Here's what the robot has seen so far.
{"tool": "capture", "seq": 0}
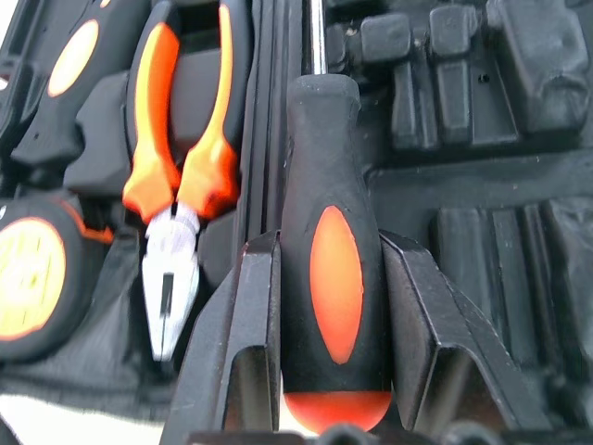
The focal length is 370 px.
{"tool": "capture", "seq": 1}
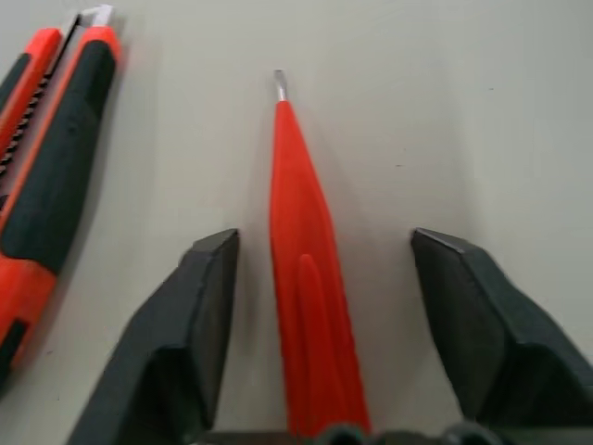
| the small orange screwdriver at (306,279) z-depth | 9.0 cm. |
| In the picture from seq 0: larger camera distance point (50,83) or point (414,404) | Point (50,83). |
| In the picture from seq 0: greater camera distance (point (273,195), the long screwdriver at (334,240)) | Point (273,195). |
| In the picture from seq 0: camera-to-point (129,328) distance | 11.8 cm. |
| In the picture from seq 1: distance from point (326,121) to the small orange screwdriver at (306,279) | 5.5 cm. |
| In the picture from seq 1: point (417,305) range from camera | 9.4 cm. |
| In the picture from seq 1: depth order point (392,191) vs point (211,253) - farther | Point (392,191). |
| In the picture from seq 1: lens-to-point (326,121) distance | 11.8 cm. |
